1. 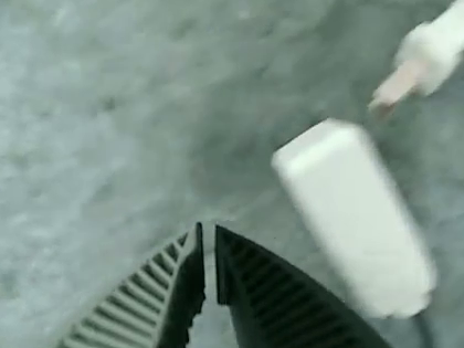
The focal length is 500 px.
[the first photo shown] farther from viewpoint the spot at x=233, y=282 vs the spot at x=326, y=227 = spot at x=326, y=227
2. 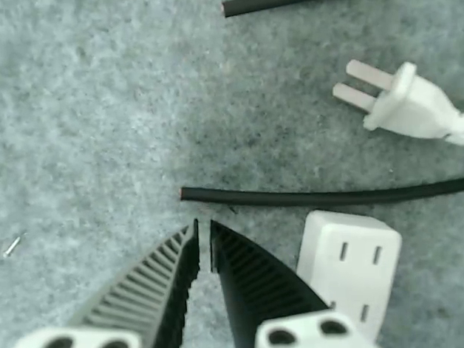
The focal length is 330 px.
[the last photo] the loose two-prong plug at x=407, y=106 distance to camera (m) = 0.105
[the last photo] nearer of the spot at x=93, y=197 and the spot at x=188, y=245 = spot at x=188, y=245
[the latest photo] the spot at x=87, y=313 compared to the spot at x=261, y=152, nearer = spot at x=87, y=313
